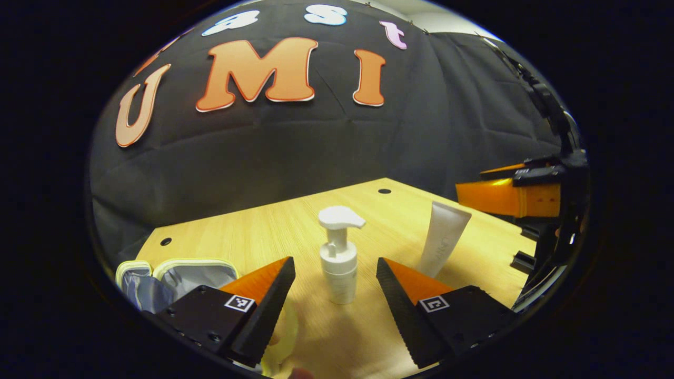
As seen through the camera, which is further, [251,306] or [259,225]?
[259,225]

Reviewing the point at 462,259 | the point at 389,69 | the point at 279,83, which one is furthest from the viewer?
the point at 389,69

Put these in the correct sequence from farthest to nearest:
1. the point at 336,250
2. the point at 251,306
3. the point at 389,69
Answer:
the point at 389,69 → the point at 336,250 → the point at 251,306

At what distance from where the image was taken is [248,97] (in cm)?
36.9

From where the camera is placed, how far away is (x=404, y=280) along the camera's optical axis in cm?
10.0

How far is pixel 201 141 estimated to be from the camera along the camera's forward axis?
367 mm

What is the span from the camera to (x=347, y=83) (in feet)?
1.657

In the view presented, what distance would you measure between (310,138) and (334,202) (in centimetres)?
26.5

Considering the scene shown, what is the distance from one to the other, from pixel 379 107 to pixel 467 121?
37.3 centimetres

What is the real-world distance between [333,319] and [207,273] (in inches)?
9.53

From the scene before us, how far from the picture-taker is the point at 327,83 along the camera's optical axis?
475 mm

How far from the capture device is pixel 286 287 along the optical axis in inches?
4.47

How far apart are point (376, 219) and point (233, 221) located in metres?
0.449

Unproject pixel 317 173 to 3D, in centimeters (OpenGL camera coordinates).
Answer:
(-6.9, 8.2, -61.7)

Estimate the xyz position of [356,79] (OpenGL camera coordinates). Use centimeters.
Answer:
(7.9, 50.0, -51.2)

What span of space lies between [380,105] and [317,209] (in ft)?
1.818

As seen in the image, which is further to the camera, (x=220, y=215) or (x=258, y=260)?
(x=220, y=215)

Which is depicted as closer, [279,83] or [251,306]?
[251,306]

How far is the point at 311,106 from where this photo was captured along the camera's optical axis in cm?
48.9

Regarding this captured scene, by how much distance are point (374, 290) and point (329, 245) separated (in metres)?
0.164

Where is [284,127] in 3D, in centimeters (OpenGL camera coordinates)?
(-16.2, 23.6, -47.8)

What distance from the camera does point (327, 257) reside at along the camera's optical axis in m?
0.168

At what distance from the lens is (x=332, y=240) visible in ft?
0.525
